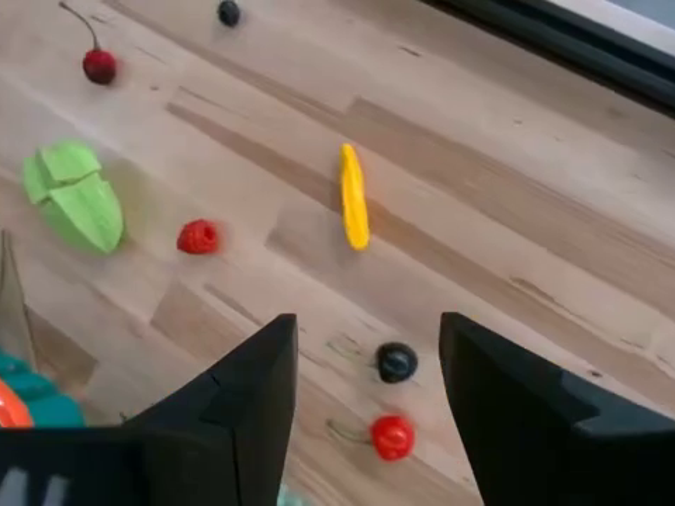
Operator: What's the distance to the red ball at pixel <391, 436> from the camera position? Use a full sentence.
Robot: The red ball at pixel <391, 436> sits 26.6 cm from the camera.
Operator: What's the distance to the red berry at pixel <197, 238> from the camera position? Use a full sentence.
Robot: The red berry at pixel <197, 238> sits 29.1 cm from the camera.
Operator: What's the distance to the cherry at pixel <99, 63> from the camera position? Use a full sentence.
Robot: The cherry at pixel <99, 63> sits 31.4 cm from the camera.
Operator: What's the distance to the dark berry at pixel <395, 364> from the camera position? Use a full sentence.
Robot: The dark berry at pixel <395, 364> sits 26.1 cm from the camera.
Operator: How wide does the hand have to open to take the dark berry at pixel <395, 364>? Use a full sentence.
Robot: The dark berry at pixel <395, 364> is approximately 2.4 cm in width.
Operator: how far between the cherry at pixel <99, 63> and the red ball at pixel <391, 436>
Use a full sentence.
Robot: The actual distance between the cherry at pixel <99, 63> and the red ball at pixel <391, 436> is close to 31.4 cm.
